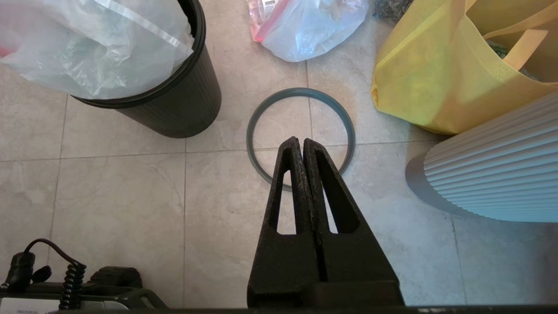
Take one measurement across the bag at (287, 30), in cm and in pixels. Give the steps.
Actual span ≈ 25.3 cm
Opposite edges: (251, 30), (354, 30)
Span in the image = 354 − 251 = 103 px
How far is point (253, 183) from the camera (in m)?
0.65
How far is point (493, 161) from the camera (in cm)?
40.6
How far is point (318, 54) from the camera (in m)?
0.66
